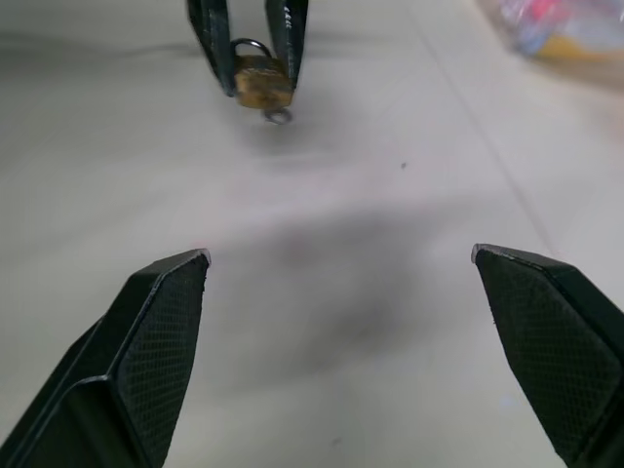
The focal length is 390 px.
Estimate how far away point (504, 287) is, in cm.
8.8
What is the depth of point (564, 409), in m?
0.068
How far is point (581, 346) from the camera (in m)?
0.063
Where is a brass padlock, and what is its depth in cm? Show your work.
Position in the image: (265, 90)
Opposite edges: (235, 83), (287, 79)
Size in pixels = sqrt((287 - 235)**2 + (83 - 79)**2) = 52 px
Real size ~ 2.3 cm
Depth = focal length * real size / size in pixels = 390 * 2.3 / 52 = 17.2 cm
